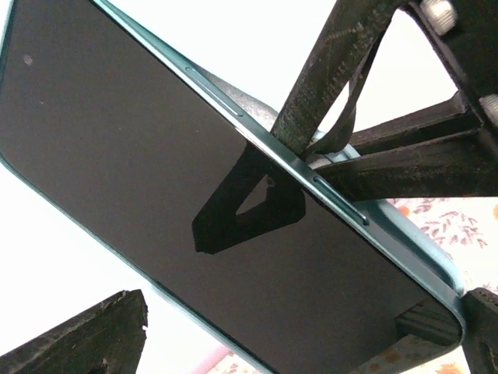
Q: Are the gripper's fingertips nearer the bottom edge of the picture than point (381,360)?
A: no
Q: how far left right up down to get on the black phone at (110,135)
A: 0.052 metres left, then 0.045 metres up
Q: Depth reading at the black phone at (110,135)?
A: about 0.092 metres
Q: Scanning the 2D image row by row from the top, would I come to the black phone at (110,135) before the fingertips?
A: yes
